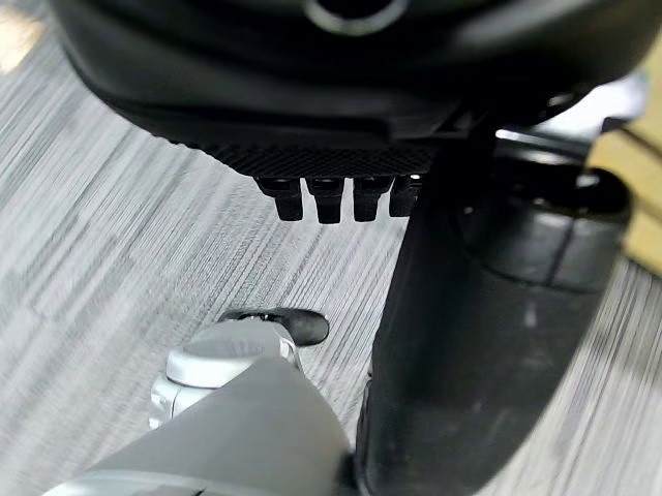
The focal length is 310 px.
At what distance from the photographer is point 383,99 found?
4.8 centimetres

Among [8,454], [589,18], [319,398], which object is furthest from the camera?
[8,454]

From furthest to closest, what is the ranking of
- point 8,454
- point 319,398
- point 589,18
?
point 8,454 → point 319,398 → point 589,18

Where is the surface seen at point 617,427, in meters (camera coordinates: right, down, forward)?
(0.540, 0.333, 0.624)

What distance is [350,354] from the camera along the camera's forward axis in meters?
0.585

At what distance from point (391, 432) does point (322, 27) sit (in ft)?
0.238

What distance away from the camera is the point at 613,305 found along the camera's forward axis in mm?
657

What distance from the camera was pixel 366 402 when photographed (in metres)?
0.076

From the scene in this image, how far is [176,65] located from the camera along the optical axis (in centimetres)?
4.4

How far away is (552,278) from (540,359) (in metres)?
0.015

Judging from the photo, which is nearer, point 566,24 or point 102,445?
point 566,24

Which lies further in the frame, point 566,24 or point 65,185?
point 65,185

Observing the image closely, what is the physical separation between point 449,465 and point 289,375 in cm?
12.5

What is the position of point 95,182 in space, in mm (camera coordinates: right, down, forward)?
(-467, -146, 583)

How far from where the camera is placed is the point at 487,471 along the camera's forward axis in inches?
2.54

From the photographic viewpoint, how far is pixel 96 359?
0.537 m

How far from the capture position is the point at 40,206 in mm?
567

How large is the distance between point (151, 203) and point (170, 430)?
59.4cm

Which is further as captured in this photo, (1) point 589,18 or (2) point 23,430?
(2) point 23,430

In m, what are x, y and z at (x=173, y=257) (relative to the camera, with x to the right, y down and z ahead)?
(-0.319, -0.006, 0.577)

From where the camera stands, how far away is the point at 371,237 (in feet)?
2.050

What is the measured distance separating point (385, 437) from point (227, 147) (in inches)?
2.89

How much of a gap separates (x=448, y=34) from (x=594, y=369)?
0.807 meters
